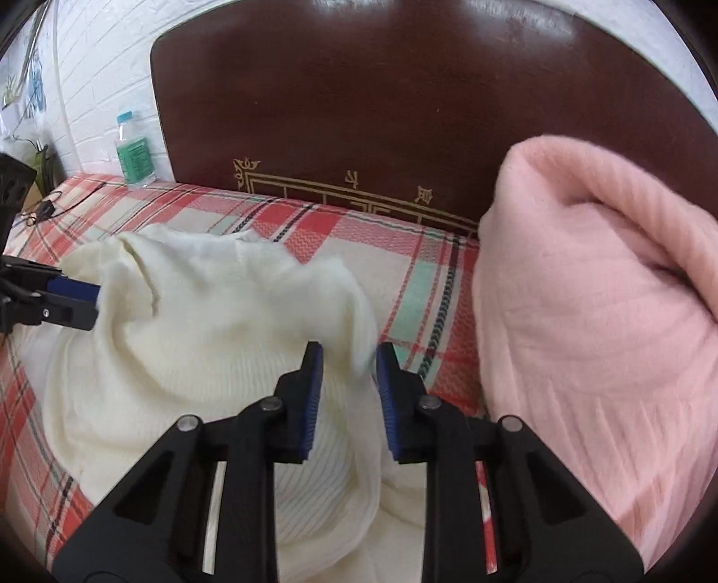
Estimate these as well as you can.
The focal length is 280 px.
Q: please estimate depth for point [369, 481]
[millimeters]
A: 102 millimeters
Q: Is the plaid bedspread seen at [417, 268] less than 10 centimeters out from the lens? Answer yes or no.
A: No
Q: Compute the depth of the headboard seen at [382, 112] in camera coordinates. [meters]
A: 0.208 meters
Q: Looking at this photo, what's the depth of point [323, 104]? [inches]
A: 8.7 inches
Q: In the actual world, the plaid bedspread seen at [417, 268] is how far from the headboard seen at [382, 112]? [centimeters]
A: 14.1 centimeters
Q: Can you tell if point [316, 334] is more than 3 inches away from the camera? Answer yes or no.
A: Yes
